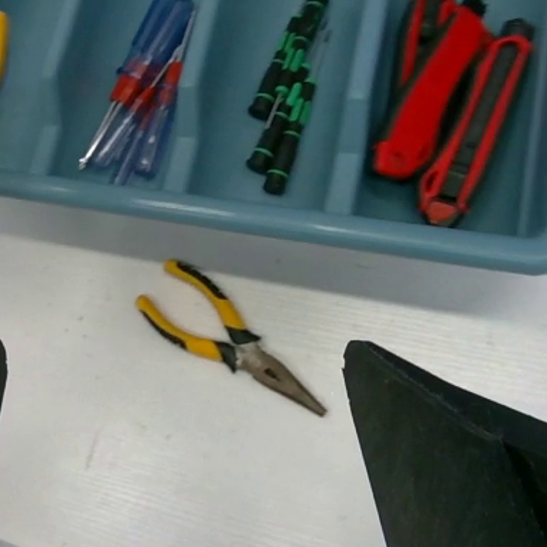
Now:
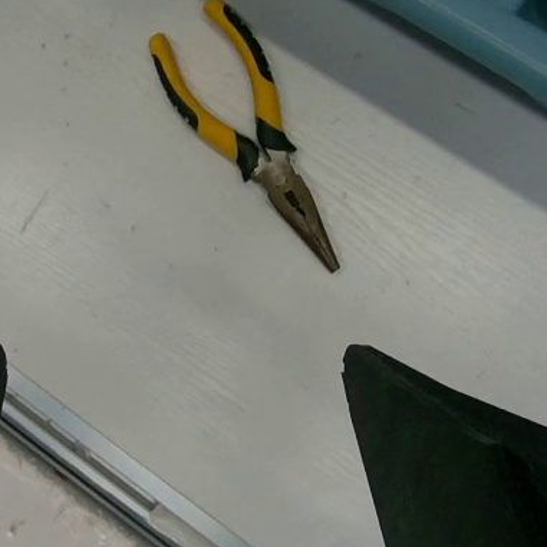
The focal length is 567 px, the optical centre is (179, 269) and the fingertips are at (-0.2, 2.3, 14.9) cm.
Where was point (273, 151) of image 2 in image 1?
[245, 344]
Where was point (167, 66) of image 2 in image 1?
[152, 315]
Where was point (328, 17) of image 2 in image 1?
[247, 245]
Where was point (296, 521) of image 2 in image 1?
out of view
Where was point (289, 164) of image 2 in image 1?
[259, 349]
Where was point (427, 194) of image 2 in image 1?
[366, 334]
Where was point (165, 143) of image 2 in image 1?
[168, 366]
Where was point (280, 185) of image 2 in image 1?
[259, 367]
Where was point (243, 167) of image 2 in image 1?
[228, 363]
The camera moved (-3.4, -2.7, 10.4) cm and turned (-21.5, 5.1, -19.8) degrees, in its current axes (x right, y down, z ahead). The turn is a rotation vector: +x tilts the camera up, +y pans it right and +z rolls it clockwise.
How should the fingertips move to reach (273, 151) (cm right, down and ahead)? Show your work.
In image 1: (245, 344)
Lens distortion: small
Corrected for the turn = (245, 344) rotated by (21.5, -5.1, 19.8) degrees = (203, 142)
Parallax in x = 203 - 273 = -70 px
Pixels from centre = 203 - 179 = 24 px
Depth = (focal length × move right - pixels from centre × move ahead) / parallax = (567 × (-3.4) - 24 × 10.4) / (-70) = (-1927.8 - 249.6) / (-70) = -2177.4 / (-70) = 31.1 cm
Right of the camera = (x - centre x) × depth / focal length = (273 - 179) × 31.1 / 567 = 5.2 cm
Down from the camera = (y - centre y) × depth / focal length = (151 - 269) × 31.1 / 567 = -6.5 cm
From the fingertips = (right, down, depth) - fingertips = (5.2, -6.5, 31.1) - (-0.2, 2.3, 14.9) = (5.4, -8.8, 16.2) cm
Between the fingers? no
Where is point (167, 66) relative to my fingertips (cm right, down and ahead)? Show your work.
In image 1: (152, 315)
Lens distortion: small
Corrected for the turn = (152, 315) rotated by (21.5, -5.1, 19.8) degrees = (123, 79)
Parallax in x = 123 - 167 = -44 px
Pixels from centre = 123 - 179 = -56 px
Depth = (focal length × move right - pixels from centre × move ahead) / parallax = (567 × (-3.4) - (-56) × 10.4) / (-44) = (-1927.8 - (-582.4)) / (-44) = -1345.4 / (-44) = 30.6 cm
Right of the camera = (x - centre x) × depth / focal length = (167 - 179) × 30.6 / 567 = -0.6 cm
Down from the camera = (y - centre y) × depth / focal length = (66 - 269) × 30.6 / 567 = -11.0 cm
From the fingertips = (right, down, depth) - fingertips = (-0.6, -11.0, 30.6) - (-0.2, 2.3, 14.9) = (-0.4, -13.3, 15.7) cm
Between the fingers? no
